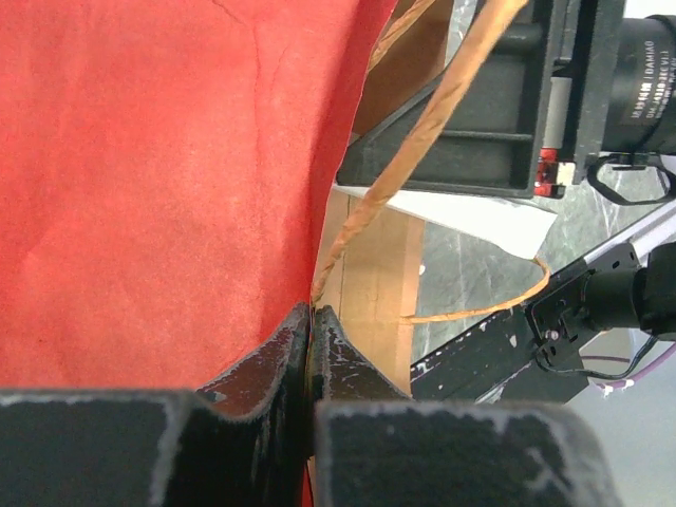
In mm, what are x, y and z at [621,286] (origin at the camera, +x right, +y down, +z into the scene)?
(284, 33, 456)

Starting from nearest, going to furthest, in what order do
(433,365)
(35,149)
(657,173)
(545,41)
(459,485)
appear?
(459,485) → (545,41) → (35,149) → (433,365) → (657,173)

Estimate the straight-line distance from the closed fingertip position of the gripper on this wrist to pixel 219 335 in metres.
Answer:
0.113

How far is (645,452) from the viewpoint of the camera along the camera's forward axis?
1.727ft

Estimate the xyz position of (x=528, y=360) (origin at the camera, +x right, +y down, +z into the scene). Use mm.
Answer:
(194, 109, 464)

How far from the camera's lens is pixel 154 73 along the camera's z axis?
0.243 m

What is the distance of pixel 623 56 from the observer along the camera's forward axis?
18.0cm

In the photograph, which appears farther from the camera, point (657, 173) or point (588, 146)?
point (657, 173)

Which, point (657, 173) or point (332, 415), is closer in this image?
point (332, 415)

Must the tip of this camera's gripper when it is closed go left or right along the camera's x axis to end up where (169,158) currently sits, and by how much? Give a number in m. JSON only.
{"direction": "left", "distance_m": 0.084}

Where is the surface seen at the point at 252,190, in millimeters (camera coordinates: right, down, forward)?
(-47, -34, 251)

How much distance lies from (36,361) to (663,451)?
2.142 ft

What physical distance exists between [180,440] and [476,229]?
19.2cm

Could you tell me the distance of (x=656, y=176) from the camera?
2.021ft

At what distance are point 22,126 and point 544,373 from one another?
1.582 ft

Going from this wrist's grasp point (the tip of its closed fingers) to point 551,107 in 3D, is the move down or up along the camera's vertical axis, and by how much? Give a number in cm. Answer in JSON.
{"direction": "up", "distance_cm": 7.7}

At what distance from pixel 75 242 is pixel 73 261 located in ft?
0.033

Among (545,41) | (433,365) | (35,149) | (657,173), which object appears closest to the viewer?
(545,41)

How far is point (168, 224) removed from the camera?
0.245 m

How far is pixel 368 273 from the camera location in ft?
1.008

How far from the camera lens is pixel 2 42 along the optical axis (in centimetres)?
22.4

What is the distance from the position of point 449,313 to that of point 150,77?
0.314 m

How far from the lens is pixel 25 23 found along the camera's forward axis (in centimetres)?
22.6

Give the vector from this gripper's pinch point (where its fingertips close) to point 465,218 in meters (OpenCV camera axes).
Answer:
(0.065, -0.034, 0.056)

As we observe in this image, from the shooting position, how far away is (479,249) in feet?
1.504

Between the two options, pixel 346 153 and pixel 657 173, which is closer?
pixel 346 153

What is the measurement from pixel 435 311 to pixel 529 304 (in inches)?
4.67
